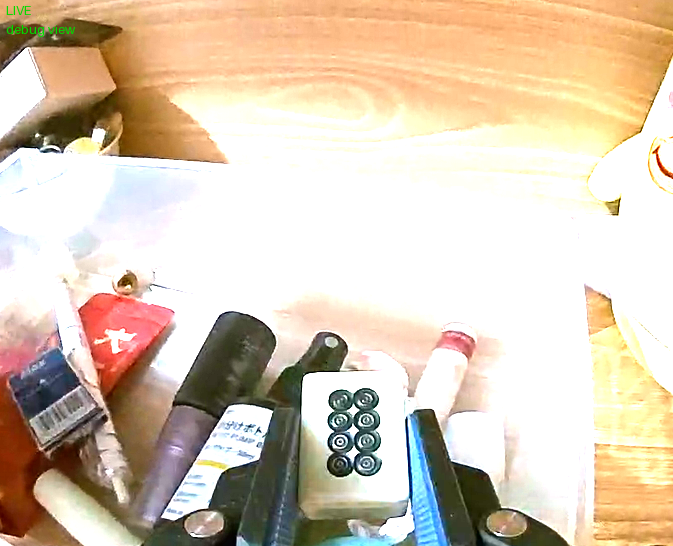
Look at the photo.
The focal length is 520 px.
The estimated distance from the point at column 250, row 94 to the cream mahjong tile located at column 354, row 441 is 23.7 centimeters.
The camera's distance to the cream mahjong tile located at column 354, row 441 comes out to 11.2 centimeters.
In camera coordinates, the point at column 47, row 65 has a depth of 23.9 centimeters.
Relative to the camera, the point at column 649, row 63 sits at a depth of 22.1 centimeters.
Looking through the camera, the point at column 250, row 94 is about 29.2 centimeters away.
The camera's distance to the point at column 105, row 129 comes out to 27.3 centimeters.
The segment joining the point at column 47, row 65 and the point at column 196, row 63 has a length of 9.1 centimeters.
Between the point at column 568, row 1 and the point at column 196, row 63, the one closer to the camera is the point at column 568, row 1.
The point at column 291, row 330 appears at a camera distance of 23.1 centimeters.
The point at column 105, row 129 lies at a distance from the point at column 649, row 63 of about 30.5 centimeters.
